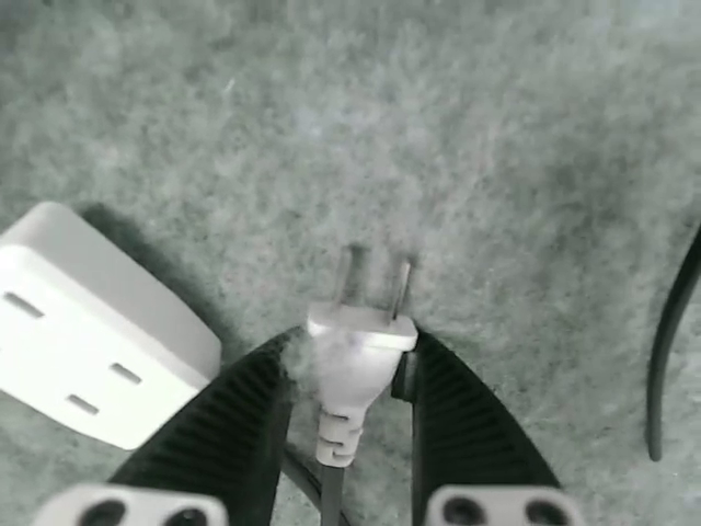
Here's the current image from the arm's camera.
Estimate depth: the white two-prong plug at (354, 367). Depth: 11.2 centimeters.
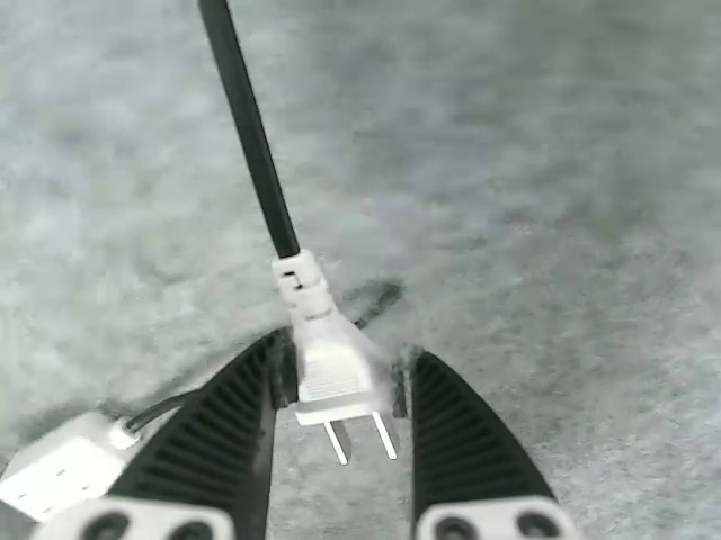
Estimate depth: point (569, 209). Depth: 16.3 centimeters.
